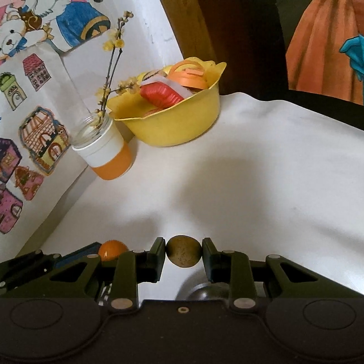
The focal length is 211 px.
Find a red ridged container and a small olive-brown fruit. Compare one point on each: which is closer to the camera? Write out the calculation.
Red ridged container: at (163, 93), depth ≈ 28.1 cm
Small olive-brown fruit: at (183, 252), depth ≈ 13.6 cm
Comparison: 13.6 < 28.1
Answer: small olive-brown fruit
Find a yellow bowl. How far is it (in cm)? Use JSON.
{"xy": [178, 123], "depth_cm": 29.8}
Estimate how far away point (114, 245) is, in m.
0.177
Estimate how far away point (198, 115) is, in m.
0.302
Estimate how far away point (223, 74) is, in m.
0.398
